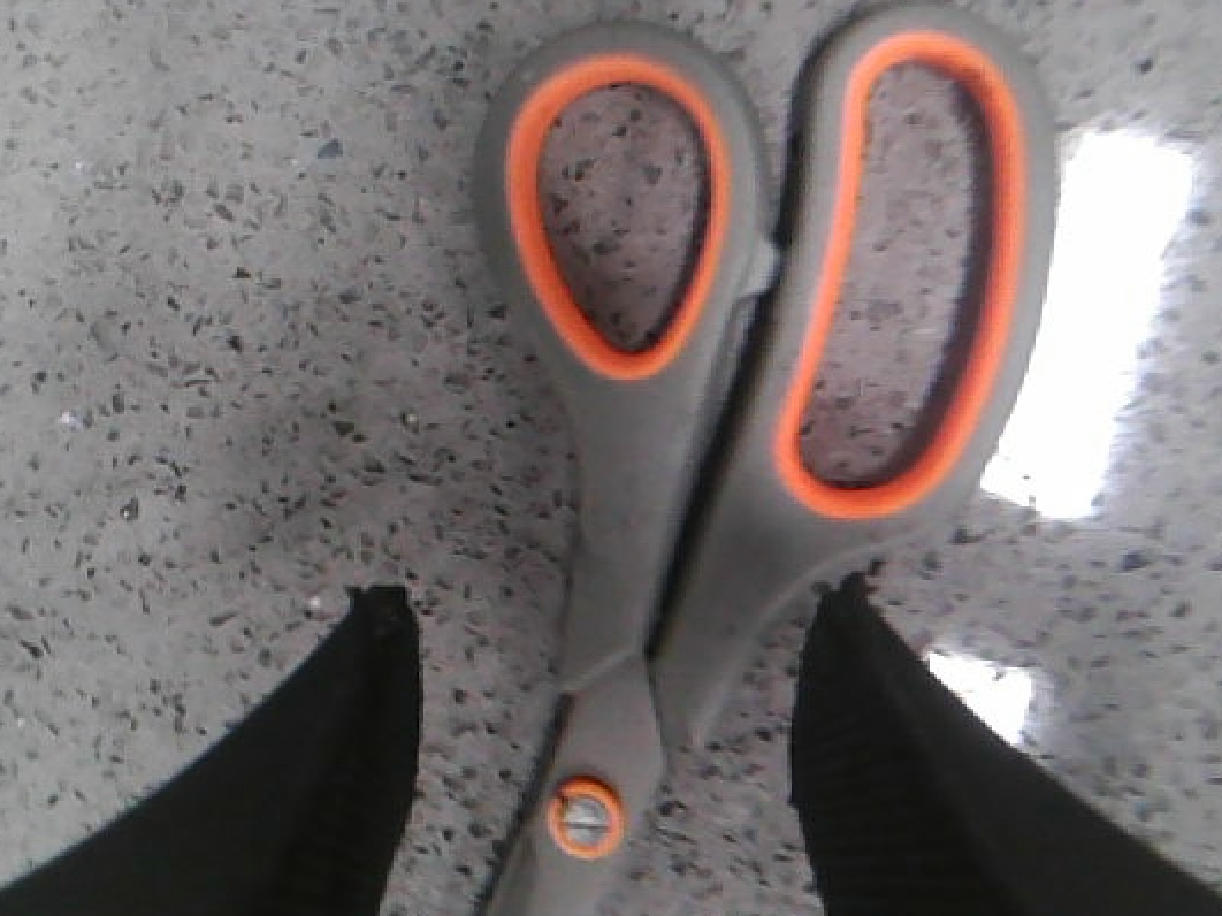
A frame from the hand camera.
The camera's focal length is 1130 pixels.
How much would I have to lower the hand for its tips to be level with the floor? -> approximately 2in
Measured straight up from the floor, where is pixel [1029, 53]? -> approximately 0in
